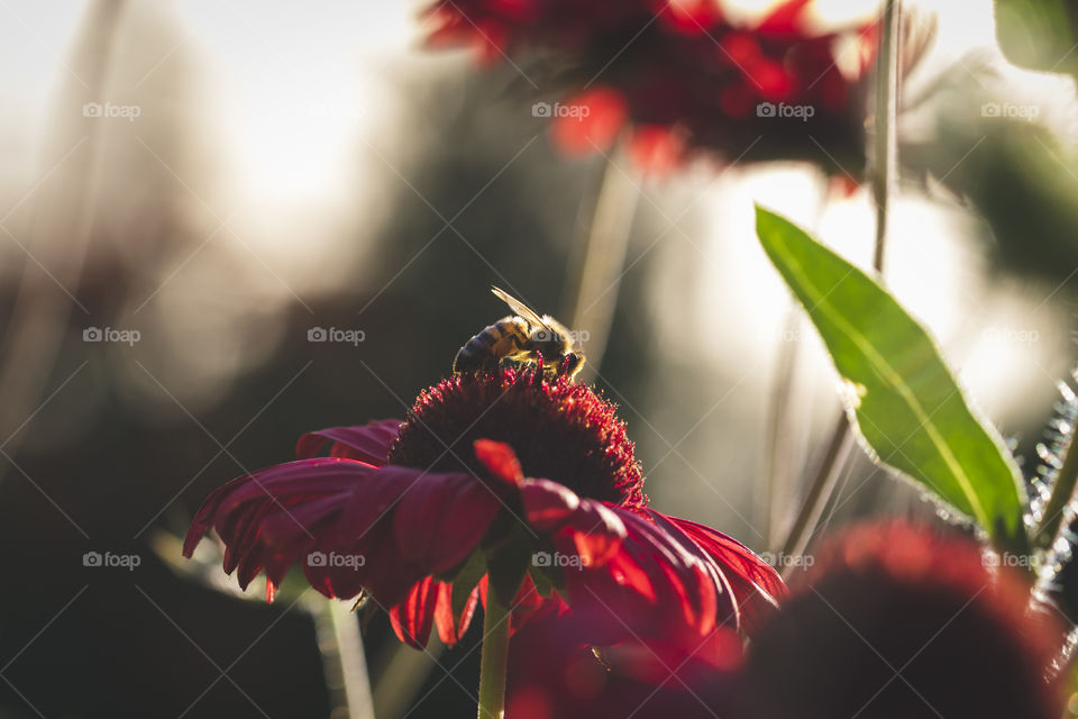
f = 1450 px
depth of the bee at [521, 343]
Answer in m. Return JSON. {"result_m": 0.168}
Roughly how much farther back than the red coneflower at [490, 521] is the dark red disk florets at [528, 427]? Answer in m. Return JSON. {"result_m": 0.024}
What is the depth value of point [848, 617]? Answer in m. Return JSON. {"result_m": 0.084}
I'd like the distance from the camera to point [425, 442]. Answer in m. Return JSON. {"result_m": 0.148}
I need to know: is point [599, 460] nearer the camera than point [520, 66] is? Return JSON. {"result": true}
